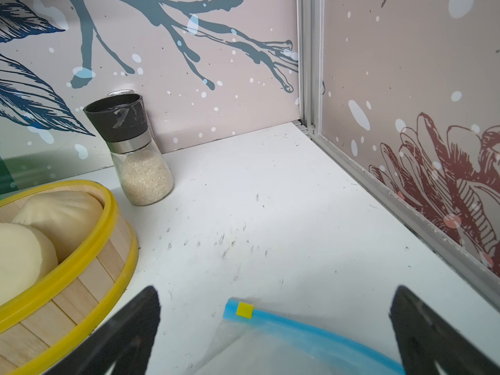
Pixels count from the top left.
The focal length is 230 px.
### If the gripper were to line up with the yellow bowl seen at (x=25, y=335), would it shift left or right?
I'd say left.

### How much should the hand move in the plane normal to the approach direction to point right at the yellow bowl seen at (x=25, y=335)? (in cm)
Shift 17.3 cm to the left and 8.3 cm down.

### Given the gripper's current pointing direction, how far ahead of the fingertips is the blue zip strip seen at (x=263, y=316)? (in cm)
Roughly 5.7 cm.

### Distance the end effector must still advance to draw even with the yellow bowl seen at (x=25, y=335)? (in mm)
It's 32 mm.

